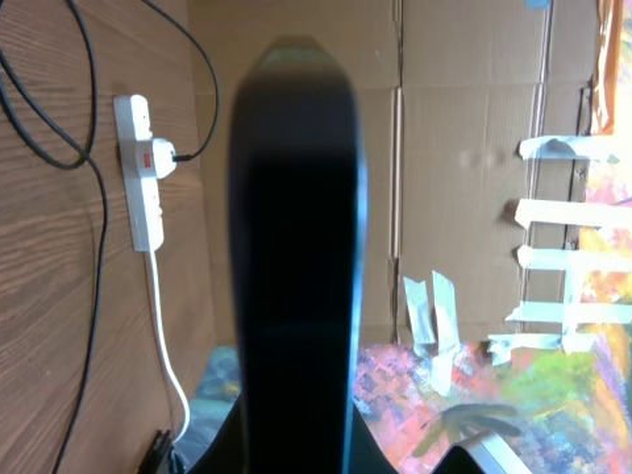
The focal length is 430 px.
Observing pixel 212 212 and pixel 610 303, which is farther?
pixel 610 303

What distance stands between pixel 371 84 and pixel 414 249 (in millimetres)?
382

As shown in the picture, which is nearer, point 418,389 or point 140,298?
point 140,298

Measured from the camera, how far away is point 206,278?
94.3cm

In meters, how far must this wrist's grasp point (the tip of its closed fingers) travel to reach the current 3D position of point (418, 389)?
1.09

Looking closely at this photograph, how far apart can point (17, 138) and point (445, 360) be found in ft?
3.31

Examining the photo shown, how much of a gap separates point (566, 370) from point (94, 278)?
1.12m

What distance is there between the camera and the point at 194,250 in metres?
0.85

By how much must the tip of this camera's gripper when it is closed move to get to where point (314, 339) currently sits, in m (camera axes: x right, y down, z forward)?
(0.004, -0.021, -0.041)

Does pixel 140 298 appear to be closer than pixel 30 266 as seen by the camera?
No

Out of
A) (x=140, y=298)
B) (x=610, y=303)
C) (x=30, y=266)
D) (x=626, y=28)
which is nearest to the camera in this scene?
(x=30, y=266)

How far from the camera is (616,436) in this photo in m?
1.14

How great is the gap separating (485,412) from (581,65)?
85.3 centimetres

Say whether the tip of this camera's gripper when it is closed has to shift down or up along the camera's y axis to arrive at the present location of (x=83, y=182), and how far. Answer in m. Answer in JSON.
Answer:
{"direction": "up", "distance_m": 0.092}

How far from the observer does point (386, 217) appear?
0.99 metres

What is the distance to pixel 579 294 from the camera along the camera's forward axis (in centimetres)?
104.3

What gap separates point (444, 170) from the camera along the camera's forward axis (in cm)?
96.7

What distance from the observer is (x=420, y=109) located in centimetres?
93.7

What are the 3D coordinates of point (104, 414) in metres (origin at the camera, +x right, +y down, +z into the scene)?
(-0.243, 0.203, 0.480)

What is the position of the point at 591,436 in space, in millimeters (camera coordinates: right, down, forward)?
(724, 524, 1134)

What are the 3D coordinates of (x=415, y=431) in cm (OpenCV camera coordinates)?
(25.9, 50.9, 112.4)

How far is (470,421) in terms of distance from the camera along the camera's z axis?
1.12 m

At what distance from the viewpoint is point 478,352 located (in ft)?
3.53

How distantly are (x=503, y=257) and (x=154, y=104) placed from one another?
820 millimetres

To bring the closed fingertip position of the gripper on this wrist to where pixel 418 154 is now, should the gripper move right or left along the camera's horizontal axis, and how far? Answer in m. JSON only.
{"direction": "right", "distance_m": 0.230}

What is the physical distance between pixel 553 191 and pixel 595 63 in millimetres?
277

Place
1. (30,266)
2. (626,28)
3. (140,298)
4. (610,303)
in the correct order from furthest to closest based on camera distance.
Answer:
(610,303)
(626,28)
(140,298)
(30,266)
